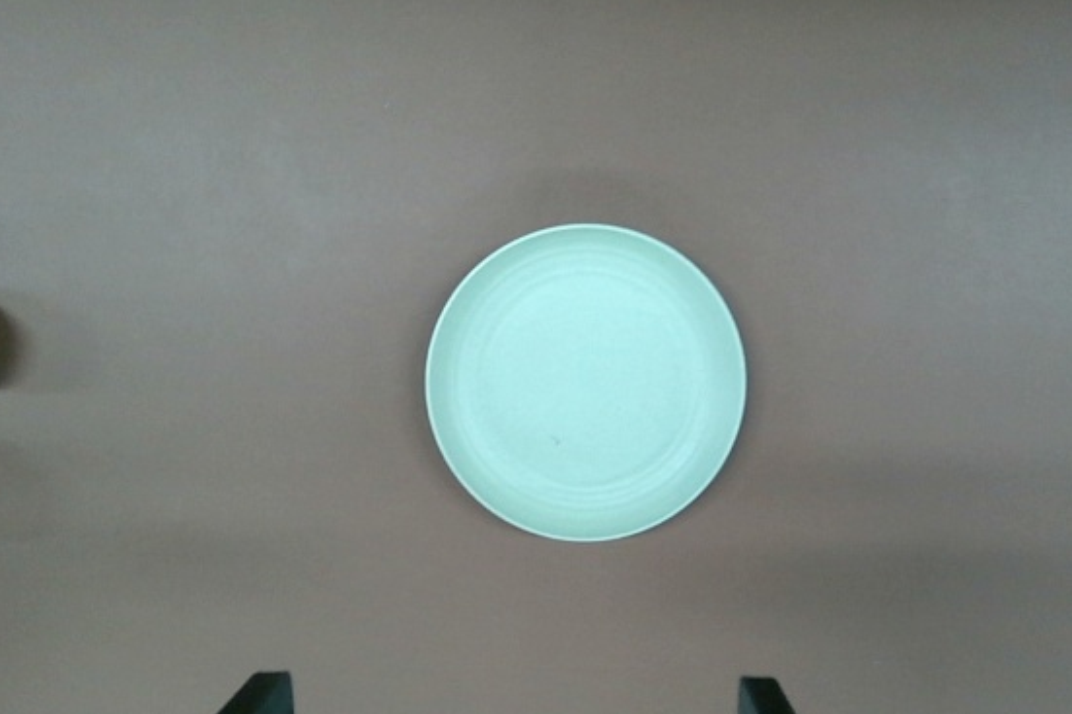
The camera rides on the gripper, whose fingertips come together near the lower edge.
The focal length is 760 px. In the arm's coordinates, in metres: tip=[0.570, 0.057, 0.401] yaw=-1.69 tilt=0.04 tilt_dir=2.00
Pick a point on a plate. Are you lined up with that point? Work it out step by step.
Plate: pixel (588, 358)
Spot straight below the gripper: (569, 427)
Error right in the image ≈ 0.014 m
Error up in the image ≈ 0.050 m
Image right, in the arm's axes = (cos(yaw), sin(yaw)) = (cos(-1.69), sin(-1.69)) = (-0.119, -0.993)
Image up, in the arm's axes = (-sin(yaw), cos(yaw)) = (0.993, -0.119)
Move = error right · image right + error up · image up = 0.014 · (-0.119, -0.993) + 0.050 · (0.993, -0.119) = (0.048, -0.020) m
Goal = tip + move = (0.570, 0.057) + (0.048, -0.020) = (0.618, 0.037) m
Length of the move = √(0.048² + (-0.020)²) = 0.052 m
Lined up (within 0.02 m)? 0.052 ≥ 0.02, so no
